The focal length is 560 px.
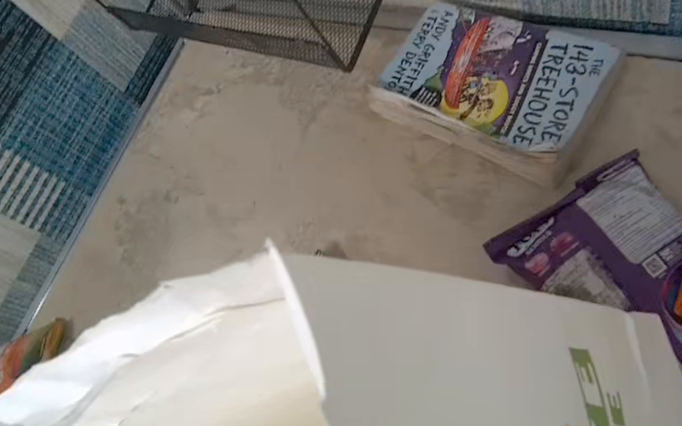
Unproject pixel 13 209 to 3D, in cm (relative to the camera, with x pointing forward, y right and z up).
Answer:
(72.3, -41.1, 0.5)

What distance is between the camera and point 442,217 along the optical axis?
19.71 inches

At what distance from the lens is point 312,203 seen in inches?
22.44

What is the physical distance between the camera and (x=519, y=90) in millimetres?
484

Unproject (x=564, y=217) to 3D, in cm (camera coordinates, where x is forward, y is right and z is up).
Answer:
(41.8, 16.9, -0.3)

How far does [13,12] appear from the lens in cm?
66.8

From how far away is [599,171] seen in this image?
1.386 feet

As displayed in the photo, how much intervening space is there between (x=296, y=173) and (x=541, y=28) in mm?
275

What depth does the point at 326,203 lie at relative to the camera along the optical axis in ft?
1.84

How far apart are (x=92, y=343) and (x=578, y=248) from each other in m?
0.34

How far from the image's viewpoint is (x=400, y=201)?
1.725ft

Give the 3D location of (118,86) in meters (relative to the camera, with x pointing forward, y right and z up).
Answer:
(0.798, -0.312, 0.168)

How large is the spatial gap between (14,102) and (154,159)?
17.8 cm

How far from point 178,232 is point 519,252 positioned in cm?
38.2

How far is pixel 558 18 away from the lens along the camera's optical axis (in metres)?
0.54

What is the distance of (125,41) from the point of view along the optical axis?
790 millimetres
